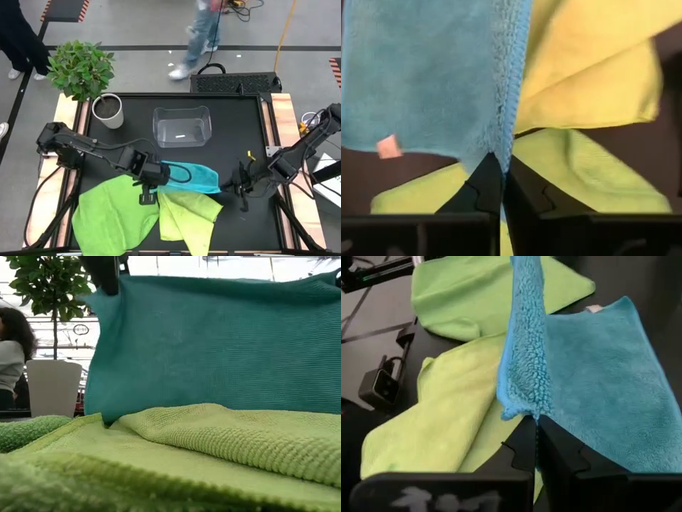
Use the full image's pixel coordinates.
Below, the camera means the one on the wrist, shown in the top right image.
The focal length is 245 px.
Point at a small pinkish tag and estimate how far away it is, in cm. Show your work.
Location: (389, 146)
Opposite edges: (383, 139), (392, 158)
Size in the image = √((392 − 383)² + (158 − 139)²) = 21 px
True size ≈ 2.2 cm
Distance from the camera = focal length × true size / size in the image = 245 × 2.2 / 21 = 25.7 cm
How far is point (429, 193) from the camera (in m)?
0.253
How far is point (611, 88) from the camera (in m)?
0.251
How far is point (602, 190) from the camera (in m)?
0.265
